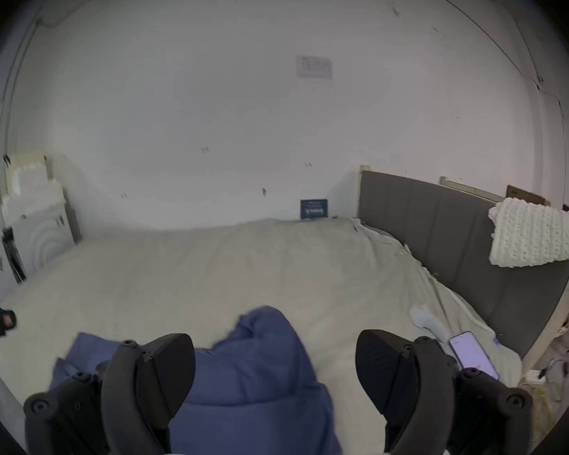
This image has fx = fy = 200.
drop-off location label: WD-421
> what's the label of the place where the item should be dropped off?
it's WD-421
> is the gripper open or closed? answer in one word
open
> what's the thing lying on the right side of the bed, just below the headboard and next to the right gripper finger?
it looks like a phone with its screen lit up.
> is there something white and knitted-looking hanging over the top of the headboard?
yes, a white, chunky knitted-looking piece is draped over it.
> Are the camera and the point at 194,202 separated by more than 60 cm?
yes
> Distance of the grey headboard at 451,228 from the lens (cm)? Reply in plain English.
It's 46.8 cm away.
